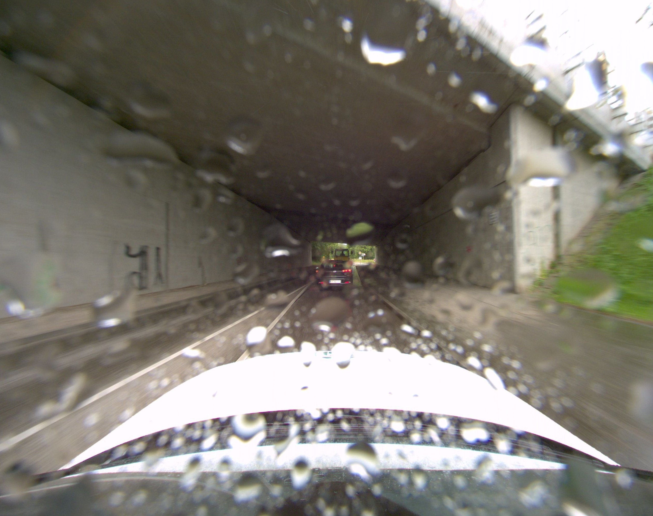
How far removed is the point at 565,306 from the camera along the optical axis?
6.29m

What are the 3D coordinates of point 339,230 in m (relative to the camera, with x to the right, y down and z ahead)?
(2.09, -4.15, 38.74)

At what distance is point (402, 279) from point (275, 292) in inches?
324

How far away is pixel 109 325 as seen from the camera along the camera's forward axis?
5919 mm

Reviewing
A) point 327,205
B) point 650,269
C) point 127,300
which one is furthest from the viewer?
point 327,205

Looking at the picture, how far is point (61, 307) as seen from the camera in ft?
24.0

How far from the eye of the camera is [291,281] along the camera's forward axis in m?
17.2

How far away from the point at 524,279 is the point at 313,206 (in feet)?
60.3

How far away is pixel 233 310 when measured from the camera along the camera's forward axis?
292 inches

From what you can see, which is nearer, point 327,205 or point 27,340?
point 27,340

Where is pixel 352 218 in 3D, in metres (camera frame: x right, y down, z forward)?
(3.25, -4.92, 31.70)

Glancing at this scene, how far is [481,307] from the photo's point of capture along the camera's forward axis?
644cm

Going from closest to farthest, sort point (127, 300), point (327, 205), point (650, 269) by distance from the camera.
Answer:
point (650, 269), point (127, 300), point (327, 205)

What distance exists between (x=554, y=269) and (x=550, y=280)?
32.2 inches

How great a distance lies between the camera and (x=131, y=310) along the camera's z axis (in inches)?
278

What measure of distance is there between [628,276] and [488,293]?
3.35m

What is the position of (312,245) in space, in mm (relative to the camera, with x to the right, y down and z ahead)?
(-3118, -2879, 56104)

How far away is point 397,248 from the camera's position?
30502 mm

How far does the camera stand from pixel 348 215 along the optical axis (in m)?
27.6

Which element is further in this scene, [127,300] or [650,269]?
[127,300]

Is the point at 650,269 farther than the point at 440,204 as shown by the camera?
No

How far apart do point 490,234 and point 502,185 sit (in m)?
1.92

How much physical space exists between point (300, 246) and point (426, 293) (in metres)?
32.8
